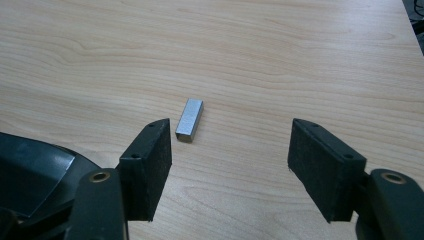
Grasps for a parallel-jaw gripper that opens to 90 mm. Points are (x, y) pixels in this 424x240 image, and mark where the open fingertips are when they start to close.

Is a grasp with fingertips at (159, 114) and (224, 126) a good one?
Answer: Yes

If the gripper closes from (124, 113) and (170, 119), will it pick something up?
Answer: No

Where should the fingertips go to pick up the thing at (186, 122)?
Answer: [[170, 117], [212, 125]]

